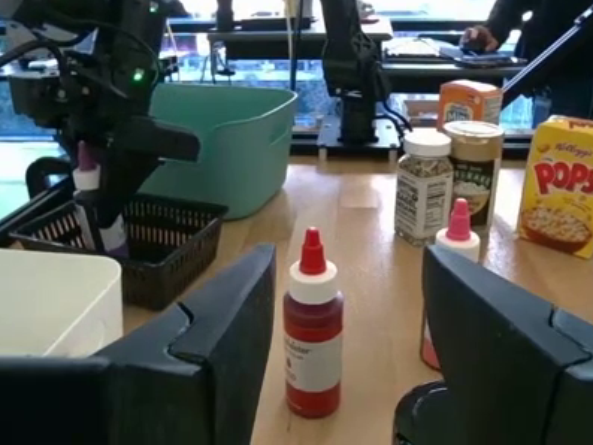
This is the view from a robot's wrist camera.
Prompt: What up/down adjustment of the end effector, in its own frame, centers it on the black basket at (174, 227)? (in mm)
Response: 150 mm down.

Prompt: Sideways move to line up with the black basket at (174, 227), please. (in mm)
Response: 138 mm to the left.

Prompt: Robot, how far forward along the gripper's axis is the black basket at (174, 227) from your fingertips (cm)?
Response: 33.4 cm.

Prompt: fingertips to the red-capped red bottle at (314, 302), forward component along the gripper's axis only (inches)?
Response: 5.1 in.

